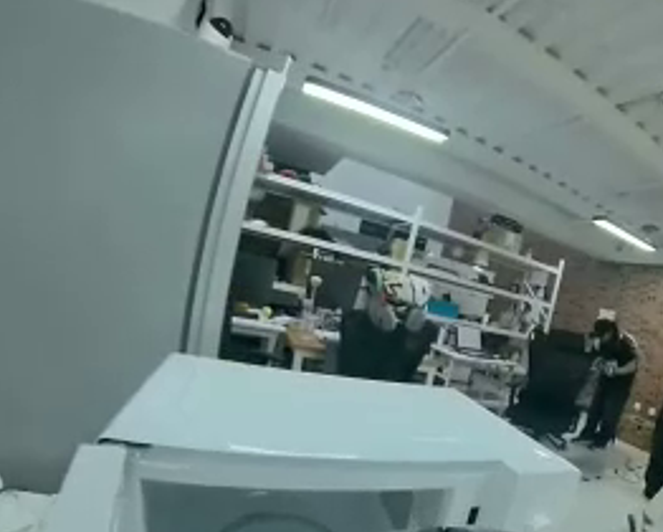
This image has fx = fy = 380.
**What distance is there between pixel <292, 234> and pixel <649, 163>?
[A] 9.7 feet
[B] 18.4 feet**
A

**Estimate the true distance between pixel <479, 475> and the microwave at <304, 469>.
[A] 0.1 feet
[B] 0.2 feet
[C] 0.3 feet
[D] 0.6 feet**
D

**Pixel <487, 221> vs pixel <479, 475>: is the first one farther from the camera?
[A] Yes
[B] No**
A

